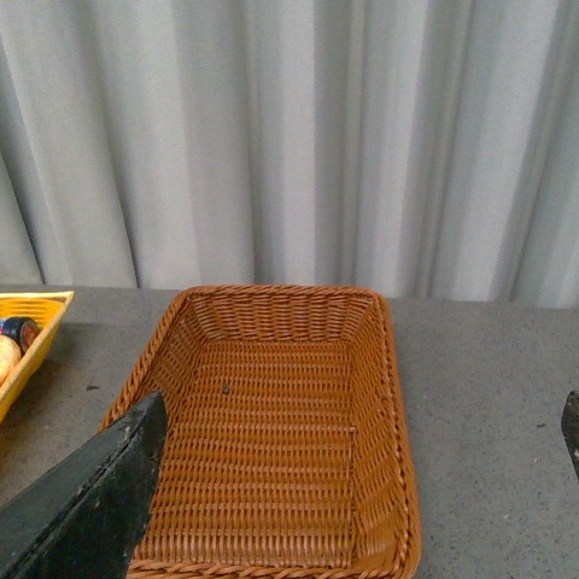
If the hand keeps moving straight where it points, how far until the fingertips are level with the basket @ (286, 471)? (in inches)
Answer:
Around 8.0 inches
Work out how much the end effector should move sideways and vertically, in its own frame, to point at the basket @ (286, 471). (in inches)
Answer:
Left: 1.3 inches, down: 10.5 inches
